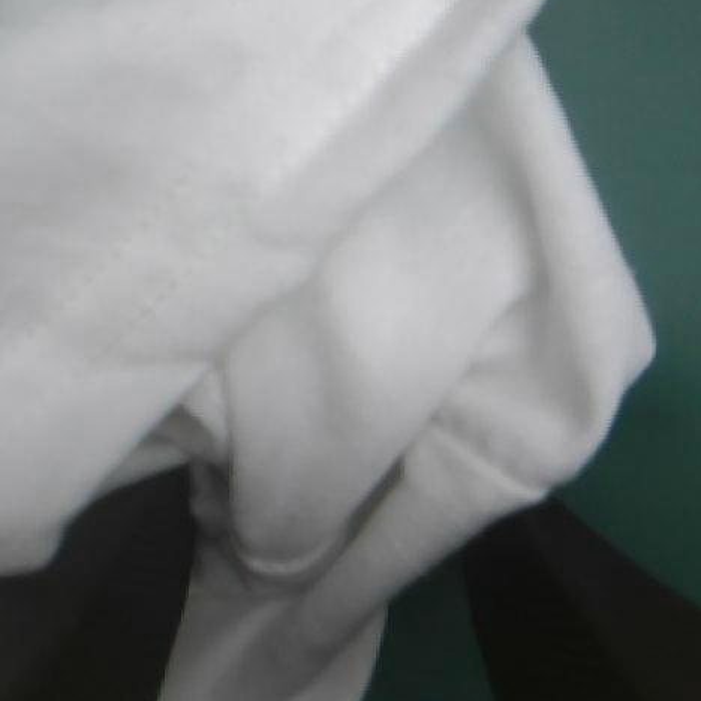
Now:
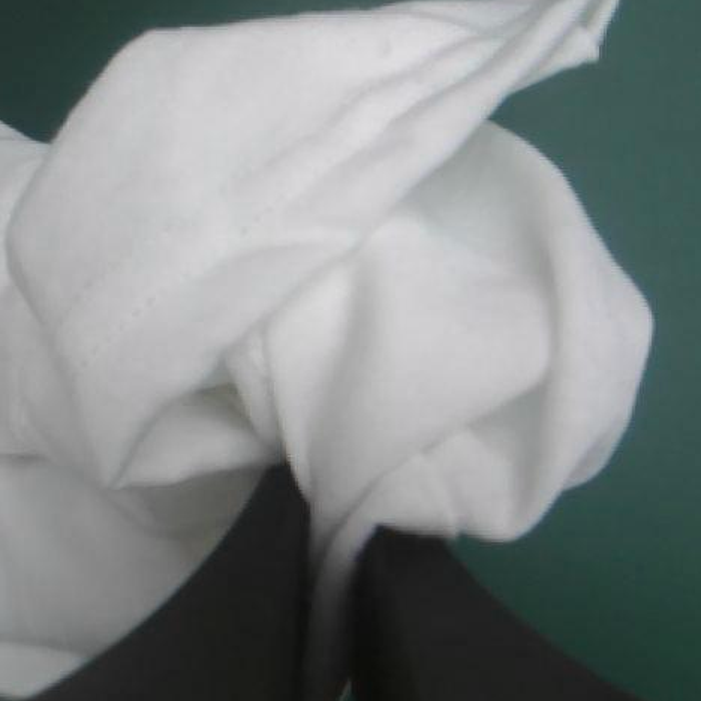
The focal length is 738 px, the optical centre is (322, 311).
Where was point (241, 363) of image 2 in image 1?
moved
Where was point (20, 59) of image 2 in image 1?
out of view
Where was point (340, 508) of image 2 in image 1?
moved
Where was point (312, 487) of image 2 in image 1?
moved
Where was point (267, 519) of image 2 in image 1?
on the gripper
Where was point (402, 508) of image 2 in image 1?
moved
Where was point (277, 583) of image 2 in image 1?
on the gripper
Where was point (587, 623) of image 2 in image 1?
out of view
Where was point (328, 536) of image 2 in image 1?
moved
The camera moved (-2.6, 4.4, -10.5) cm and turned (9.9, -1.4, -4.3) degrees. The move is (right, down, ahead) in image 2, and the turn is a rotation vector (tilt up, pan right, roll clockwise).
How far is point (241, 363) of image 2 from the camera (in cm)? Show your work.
Same point in image 1: it moved, so can't triangulate
Depth: about 10.7 cm
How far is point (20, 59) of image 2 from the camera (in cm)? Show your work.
Same point in image 1: out of view, so can't triangulate
Depth: about 21.6 cm
